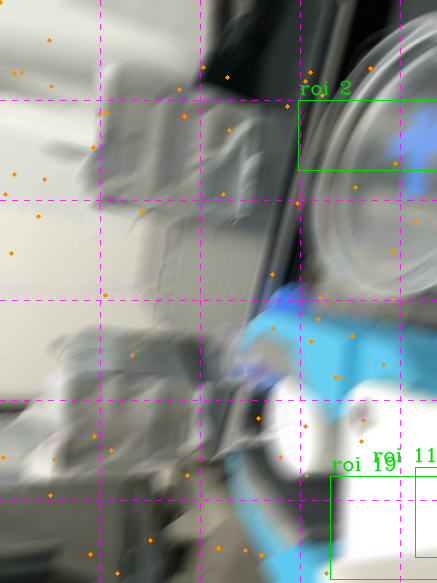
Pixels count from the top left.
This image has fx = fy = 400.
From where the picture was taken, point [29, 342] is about 42.6in away.
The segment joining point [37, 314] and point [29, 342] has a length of 3.2in.
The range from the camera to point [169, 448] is 14.0in.
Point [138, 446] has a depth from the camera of 13.6in.
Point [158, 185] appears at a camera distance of 11.2in.
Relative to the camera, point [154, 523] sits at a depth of 14.5in.
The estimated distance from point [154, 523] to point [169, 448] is 3.0in.
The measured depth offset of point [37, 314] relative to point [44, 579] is 26.4in.
